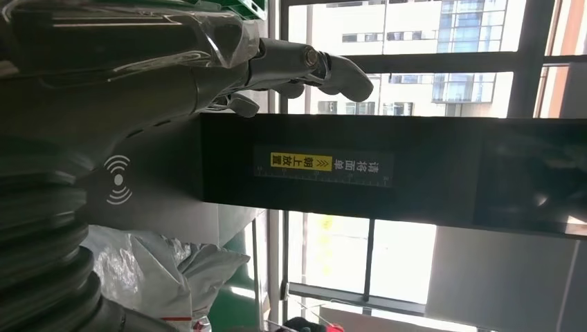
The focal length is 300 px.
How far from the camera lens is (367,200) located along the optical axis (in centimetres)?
43.0

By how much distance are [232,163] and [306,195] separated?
0.425 feet

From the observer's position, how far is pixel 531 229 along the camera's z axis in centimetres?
38.5

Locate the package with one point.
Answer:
[160, 273]

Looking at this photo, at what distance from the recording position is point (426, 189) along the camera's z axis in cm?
40.6

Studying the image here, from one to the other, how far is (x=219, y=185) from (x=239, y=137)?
89 millimetres

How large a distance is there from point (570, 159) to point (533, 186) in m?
0.050

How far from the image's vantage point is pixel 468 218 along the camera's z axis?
39.9cm

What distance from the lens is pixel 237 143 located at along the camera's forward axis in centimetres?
47.2

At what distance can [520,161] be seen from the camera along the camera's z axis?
0.373 m

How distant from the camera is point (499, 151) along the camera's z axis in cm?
37.5

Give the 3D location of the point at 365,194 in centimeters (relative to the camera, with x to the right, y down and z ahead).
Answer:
(10.3, 3.6, 42.9)

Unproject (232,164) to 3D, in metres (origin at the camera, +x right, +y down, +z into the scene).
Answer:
(-0.097, -0.007, 0.481)

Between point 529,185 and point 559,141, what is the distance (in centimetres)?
6.2

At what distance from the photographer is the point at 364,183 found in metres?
0.427
